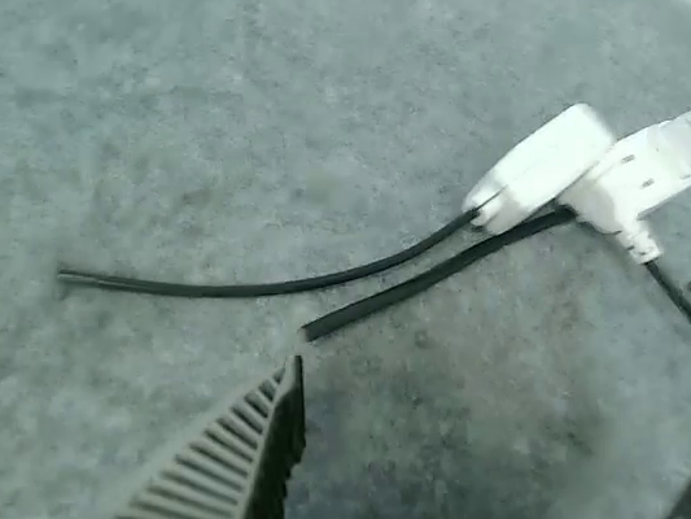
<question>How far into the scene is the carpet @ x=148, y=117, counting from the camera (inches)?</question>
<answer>7.6 inches.</answer>
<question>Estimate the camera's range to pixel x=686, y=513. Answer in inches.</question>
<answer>2.8 inches.</answer>
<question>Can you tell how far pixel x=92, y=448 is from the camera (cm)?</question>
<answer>14.2 centimetres.</answer>
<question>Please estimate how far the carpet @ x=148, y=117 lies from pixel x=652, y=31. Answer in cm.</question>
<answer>27.9 centimetres.</answer>
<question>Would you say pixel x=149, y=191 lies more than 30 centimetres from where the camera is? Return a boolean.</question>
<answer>False</answer>
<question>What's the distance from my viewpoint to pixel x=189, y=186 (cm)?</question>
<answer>18.5 centimetres.</answer>
